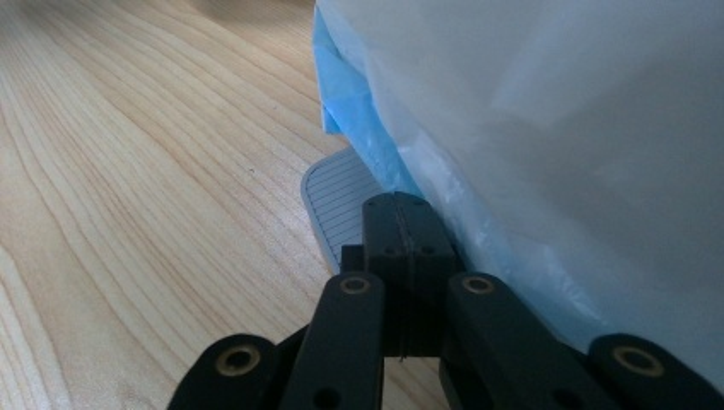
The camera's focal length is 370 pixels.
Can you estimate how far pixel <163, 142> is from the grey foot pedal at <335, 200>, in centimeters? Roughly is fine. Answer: Straight line: 9 cm.
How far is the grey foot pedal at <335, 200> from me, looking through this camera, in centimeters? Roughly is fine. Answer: 13 cm or so.
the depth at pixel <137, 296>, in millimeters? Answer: The depth is 124 mm.
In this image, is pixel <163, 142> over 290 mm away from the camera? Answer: No.
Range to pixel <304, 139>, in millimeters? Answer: It's roughly 161 mm from the lens.
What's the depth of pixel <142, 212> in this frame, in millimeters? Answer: Its depth is about 144 mm.
